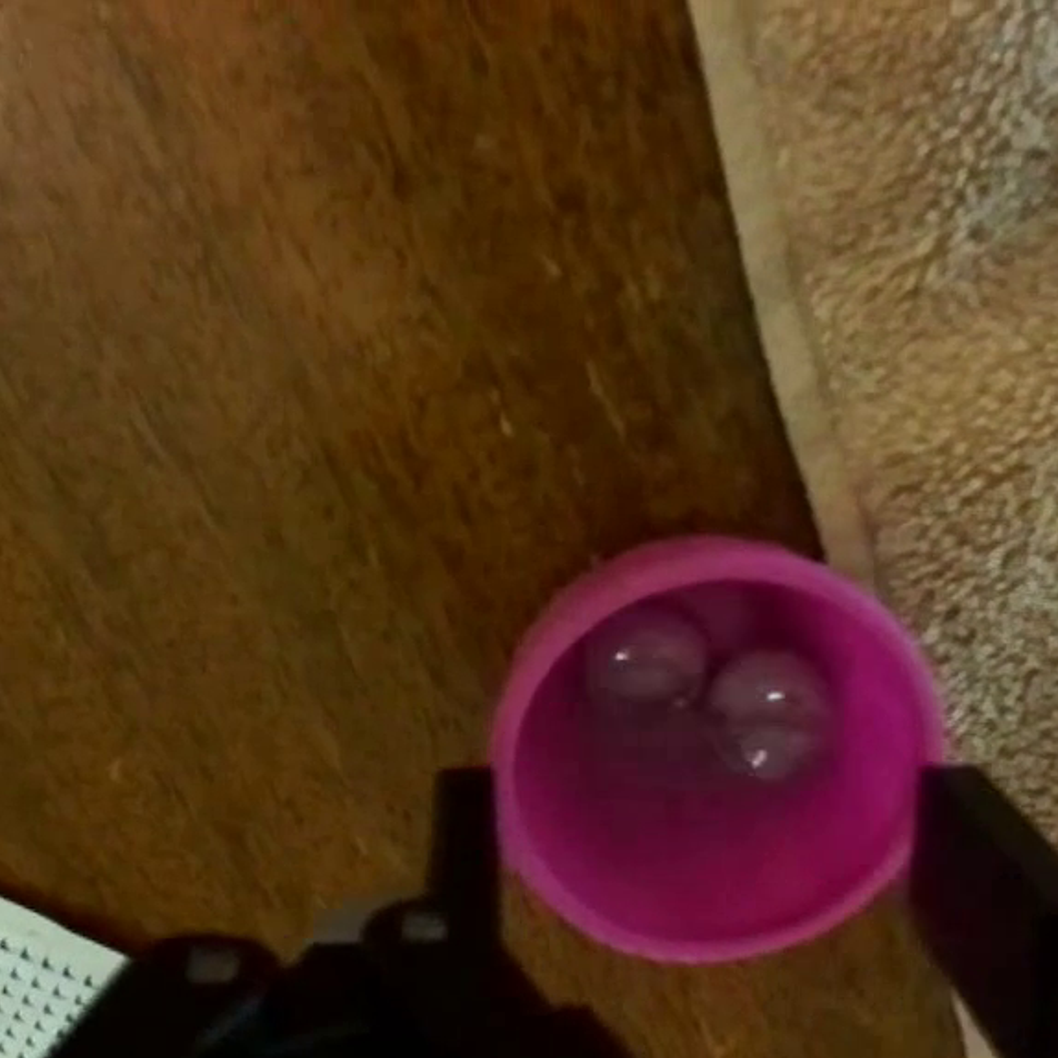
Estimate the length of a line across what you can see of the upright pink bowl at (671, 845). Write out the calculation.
Real size: about 6.2 cm
Edges: (646, 957), (780, 548)
Size in the image = sqrt((780 - 646)^2 + (957 - 548)^2) = 430 px
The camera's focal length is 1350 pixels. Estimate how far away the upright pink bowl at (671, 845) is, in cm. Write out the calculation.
Distance = focal length * real size / size in the image = 1350 * 6.2 / 430 = 19.5 cm
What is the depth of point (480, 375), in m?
0.19
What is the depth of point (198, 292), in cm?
18.7
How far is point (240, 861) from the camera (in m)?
0.22
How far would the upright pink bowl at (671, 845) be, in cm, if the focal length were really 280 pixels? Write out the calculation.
Distance = focal length * real size / size in the image = 280 * 6.2 / 430 = 4.0 cm
